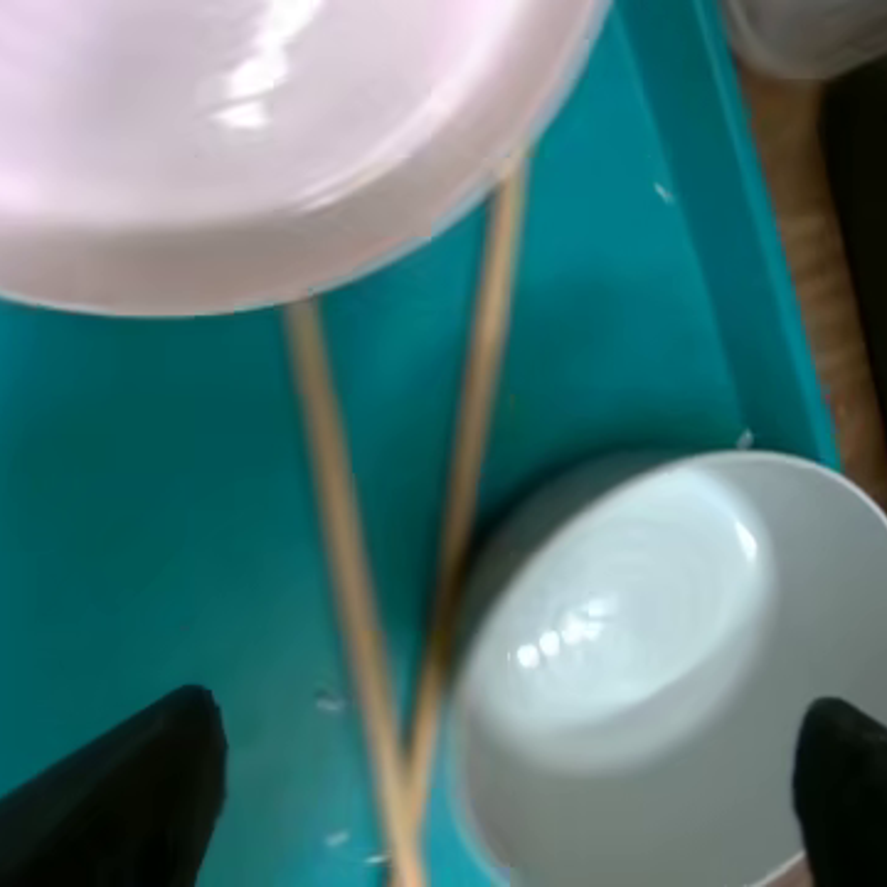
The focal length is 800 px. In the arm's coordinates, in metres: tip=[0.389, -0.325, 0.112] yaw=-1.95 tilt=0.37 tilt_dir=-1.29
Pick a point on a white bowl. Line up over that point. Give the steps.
White bowl: at (681, 654)
Spot straight below the gripper: (382, 490)
Error right in the picture: about 0.083 m
Error up in the picture: about -0.054 m
Picture right, in the arm's axes = (cos(yaw), sin(yaw)) = (cos(-1.95), sin(-1.95)) = (-0.370, -0.929)
Picture up, in the arm's axes = (-sin(yaw), cos(yaw)) = (0.929, -0.370)
Move = error right * picture right + error up * picture up = 0.083 * (-0.370, -0.929) + (-0.054) * (0.929, -0.370) = (-0.081, -0.057) m
Target = tip + move = (0.389, -0.325) + (-0.081, -0.057) = (0.308, -0.382) m
Distance to move = sqrt((-0.081)^2 + (-0.057)^2) = 0.099 m
Lined up to begin with (within 0.02 m)? 0.099 >= 0.02, so no
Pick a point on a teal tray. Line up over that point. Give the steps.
Teal tray: at (16, 567)
Spot straight below the gripper: (382, 490)
Error right in the picture: about -0.079 m
Error up in the picture: about -0.011 m
Picture right, in the arm's axes = (cos(yaw), sin(yaw)) = (cos(-1.95), sin(-1.95)) = (-0.370, -0.929)
Picture up, in the arm's axes = (-sin(yaw), cos(yaw)) = (0.929, -0.370)
Move = error right * picture right + error up * picture up = -0.079 * (-0.370, -0.929) + (-0.011) * (0.929, -0.370) = (0.019, 0.077) m
Target = tip + move = (0.389, -0.325) + (0.019, 0.077) = (0.408, -0.248) m
Distance to move = sqrt(0.019^2 + 0.077^2) = 0.079 m
Lined up to begin with (within 0.02 m)? 0.079 >= 0.02, so no
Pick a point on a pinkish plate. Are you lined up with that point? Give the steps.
Pinkish plate: at (144, 124)
Spot straight below the gripper: (382, 490)
Error right in the picture: about -0.044 m
Error up in the picture: about 0.079 m
Picture right, in the arm's axes = (cos(yaw), sin(yaw)) = (cos(-1.95), sin(-1.95)) = (-0.370, -0.929)
Picture up, in the arm's axes = (-sin(yaw), cos(yaw)) = (0.929, -0.370)
Move = error right * picture right + error up * picture up = -0.044 * (-0.370, -0.929) + 0.079 * (0.929, -0.370) = (0.090, 0.012) m
Target = tip + move = (0.389, -0.325) + (0.090, 0.012) = (0.479, -0.313) m
Distance to move = sqrt(0.090^2 + 0.012^2) = 0.091 m
Lined up (within 0.02 m)? 0.091 >= 0.02, so no
